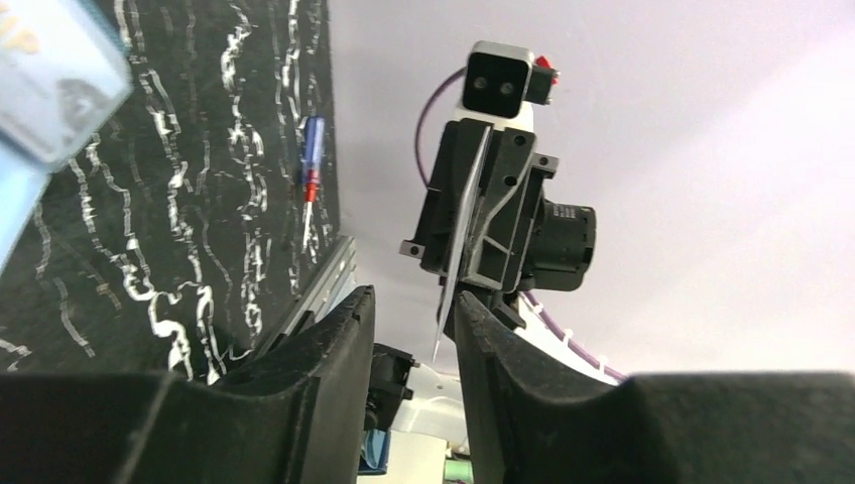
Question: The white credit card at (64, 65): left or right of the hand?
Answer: Left.

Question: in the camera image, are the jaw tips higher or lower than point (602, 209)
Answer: Lower.

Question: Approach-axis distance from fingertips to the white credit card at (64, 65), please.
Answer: 10.0 cm.

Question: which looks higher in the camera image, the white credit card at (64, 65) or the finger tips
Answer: The white credit card at (64, 65).

